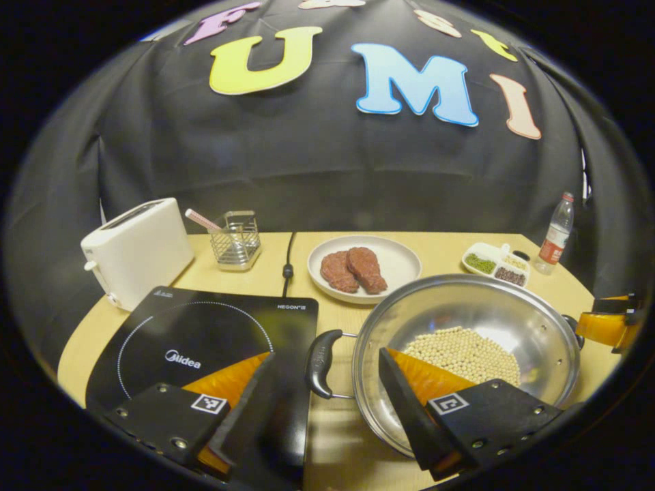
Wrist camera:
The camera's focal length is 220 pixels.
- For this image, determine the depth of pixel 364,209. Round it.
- 63 centimetres.
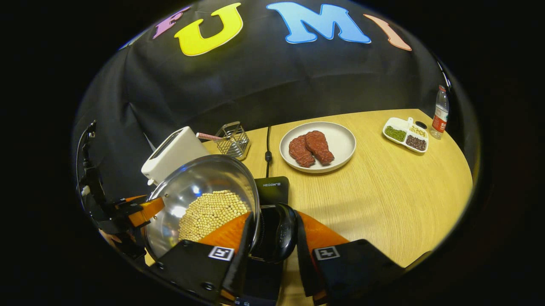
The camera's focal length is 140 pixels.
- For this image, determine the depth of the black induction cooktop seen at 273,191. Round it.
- 24 centimetres.
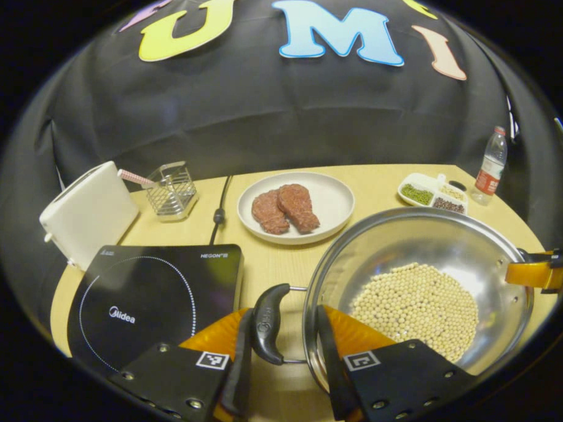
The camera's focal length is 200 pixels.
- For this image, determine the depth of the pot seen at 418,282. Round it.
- 19 centimetres.
